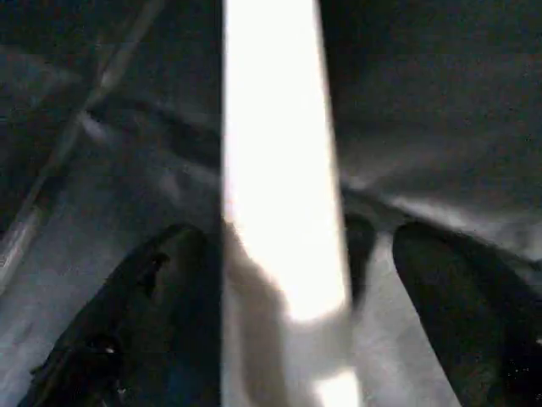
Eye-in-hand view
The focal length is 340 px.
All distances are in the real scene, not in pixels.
distance from the point at column 216, row 288 to the point at column 294, row 357 is roughly 53 mm
In this image, the depth of the point at column 294, row 357 is roughly 75 mm.
The point at column 387, row 235 sits 133 mm from the camera.
From the lens, the point at column 332, row 61 is about 149 mm away.
